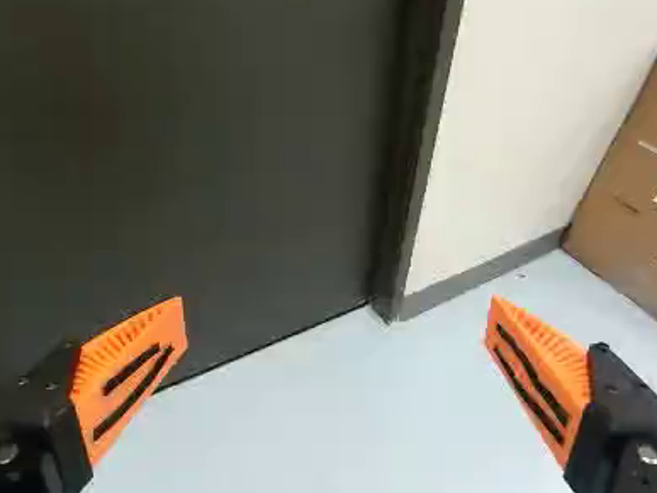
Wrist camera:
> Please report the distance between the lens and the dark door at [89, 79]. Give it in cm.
55 centimeters
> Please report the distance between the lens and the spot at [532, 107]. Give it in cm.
87 centimeters
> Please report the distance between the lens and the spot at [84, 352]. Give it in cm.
14 centimeters
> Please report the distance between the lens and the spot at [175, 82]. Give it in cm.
60 centimeters
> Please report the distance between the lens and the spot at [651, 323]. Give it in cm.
117 centimeters
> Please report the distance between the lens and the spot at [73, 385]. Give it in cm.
13 centimeters
